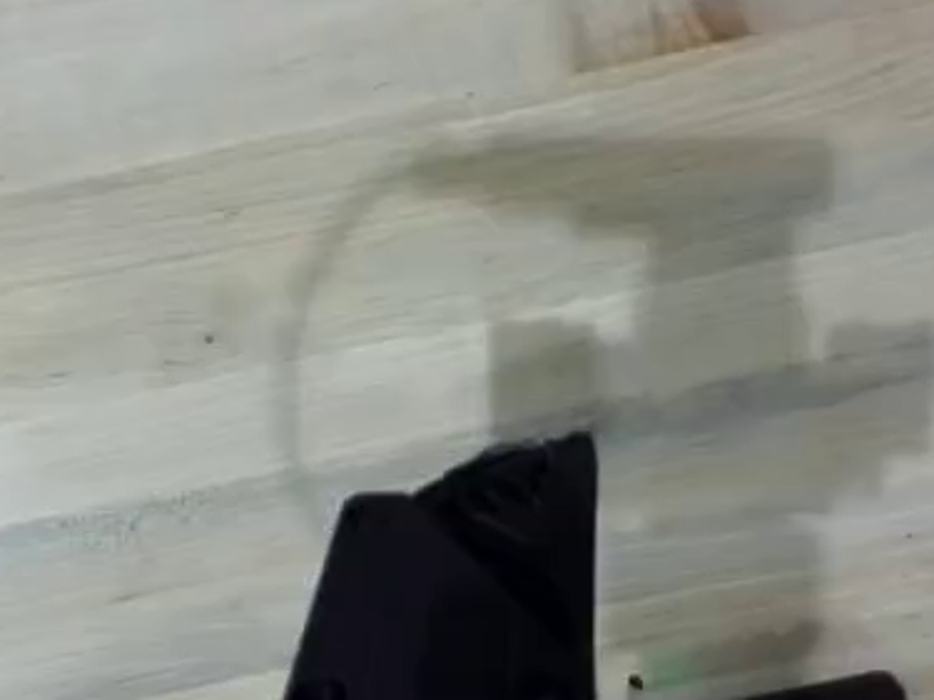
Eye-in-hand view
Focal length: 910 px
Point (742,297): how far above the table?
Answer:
Its height is 0.0 cm.
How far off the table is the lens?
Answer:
It's 39.2 cm up.
